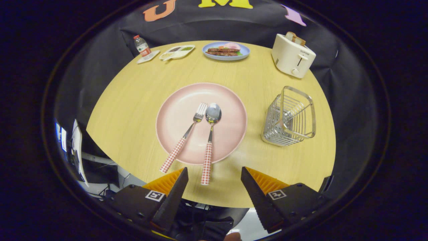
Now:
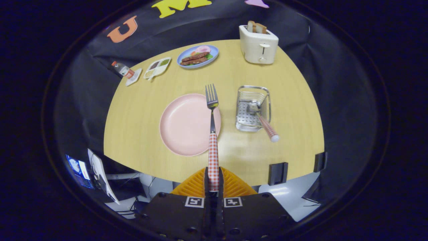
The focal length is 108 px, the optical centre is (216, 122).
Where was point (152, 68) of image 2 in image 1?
[172, 51]
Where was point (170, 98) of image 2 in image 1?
[182, 83]
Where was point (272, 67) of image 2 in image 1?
[300, 81]
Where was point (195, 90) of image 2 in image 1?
[214, 81]
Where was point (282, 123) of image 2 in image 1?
[304, 140]
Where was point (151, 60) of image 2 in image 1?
[173, 45]
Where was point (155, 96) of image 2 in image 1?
[165, 78]
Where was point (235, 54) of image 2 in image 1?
[265, 60]
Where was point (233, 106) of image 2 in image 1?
[259, 110]
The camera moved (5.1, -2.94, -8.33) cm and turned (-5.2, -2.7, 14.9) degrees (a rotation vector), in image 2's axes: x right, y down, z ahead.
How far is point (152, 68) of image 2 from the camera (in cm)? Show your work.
Same point in image 1: (172, 51)
Lens distortion: too large to triangulate
Estimated depth ~ 46.0 cm
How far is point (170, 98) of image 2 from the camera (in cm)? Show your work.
Same point in image 1: (182, 83)
Lens distortion: too large to triangulate
Estimated depth ~ 38.5 cm
